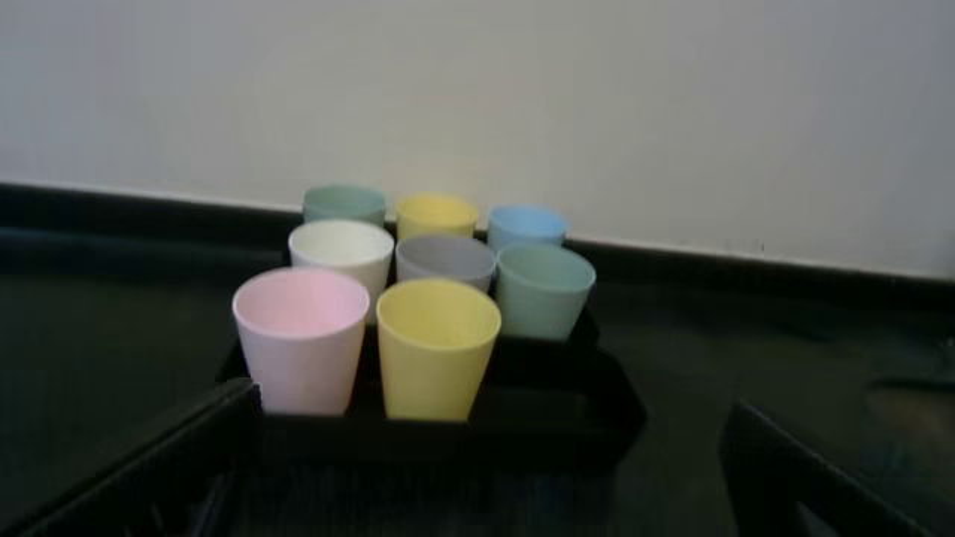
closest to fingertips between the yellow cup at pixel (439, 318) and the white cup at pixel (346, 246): the yellow cup
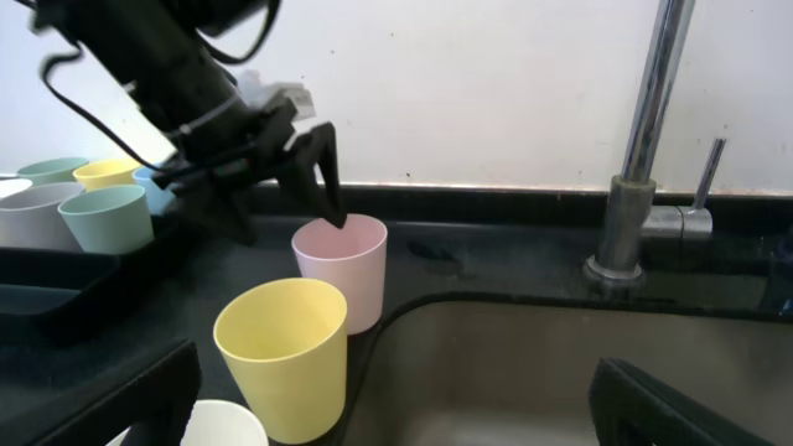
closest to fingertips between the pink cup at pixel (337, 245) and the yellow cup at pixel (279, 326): the yellow cup
